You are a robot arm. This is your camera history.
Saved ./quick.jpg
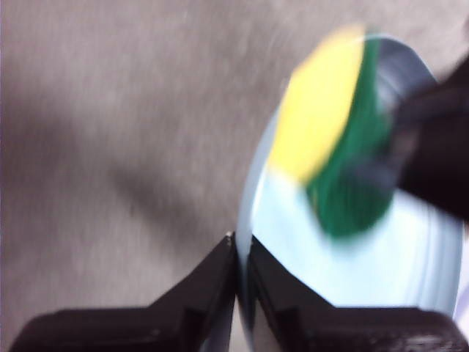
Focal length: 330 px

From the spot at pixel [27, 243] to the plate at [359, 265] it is 8.9in.
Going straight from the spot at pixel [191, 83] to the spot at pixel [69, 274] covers 7.7in.
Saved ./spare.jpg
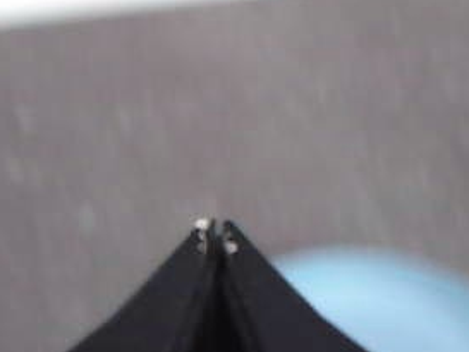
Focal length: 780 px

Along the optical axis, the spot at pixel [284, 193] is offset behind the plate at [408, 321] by 4.2in.
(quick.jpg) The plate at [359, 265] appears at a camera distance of 7.1in.
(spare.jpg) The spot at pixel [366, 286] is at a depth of 19.1in.
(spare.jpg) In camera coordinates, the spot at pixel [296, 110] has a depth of 26.5in.
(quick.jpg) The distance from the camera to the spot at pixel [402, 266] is 7.8in.
